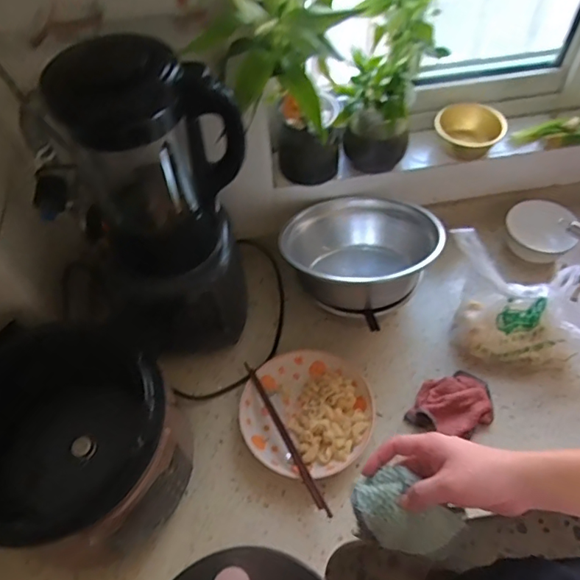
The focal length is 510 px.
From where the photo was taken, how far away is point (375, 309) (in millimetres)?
775

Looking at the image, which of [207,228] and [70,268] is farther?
[70,268]

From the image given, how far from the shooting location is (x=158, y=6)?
1.922ft

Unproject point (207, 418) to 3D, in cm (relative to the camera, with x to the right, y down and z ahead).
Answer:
(-12.8, 20.0, 78.7)

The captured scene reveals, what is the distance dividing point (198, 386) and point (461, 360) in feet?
1.394

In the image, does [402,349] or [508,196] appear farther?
[508,196]

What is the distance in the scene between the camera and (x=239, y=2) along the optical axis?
57.3 centimetres

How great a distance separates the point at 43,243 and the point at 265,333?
14.88 inches

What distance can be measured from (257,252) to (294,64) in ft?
1.260

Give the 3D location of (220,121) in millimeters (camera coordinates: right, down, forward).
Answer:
(-79, -192, 574)

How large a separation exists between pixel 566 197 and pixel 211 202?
682 millimetres

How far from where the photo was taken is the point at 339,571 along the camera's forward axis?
4.230ft

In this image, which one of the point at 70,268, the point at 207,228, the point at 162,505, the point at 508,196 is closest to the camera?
the point at 162,505

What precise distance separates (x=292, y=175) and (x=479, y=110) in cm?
34.7

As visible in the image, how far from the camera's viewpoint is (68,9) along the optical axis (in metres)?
0.581

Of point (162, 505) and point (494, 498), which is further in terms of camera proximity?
point (162, 505)

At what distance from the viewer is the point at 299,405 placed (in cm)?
77.5

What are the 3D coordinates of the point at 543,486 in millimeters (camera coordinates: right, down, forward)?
(228, 177, 454)

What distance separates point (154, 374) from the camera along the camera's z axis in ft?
2.012

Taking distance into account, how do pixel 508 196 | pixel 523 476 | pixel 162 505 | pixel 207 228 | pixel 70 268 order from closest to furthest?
pixel 523 476 → pixel 162 505 → pixel 207 228 → pixel 70 268 → pixel 508 196

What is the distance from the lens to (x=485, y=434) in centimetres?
75.6

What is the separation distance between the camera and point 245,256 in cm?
91.4

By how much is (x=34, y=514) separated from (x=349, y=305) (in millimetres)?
512
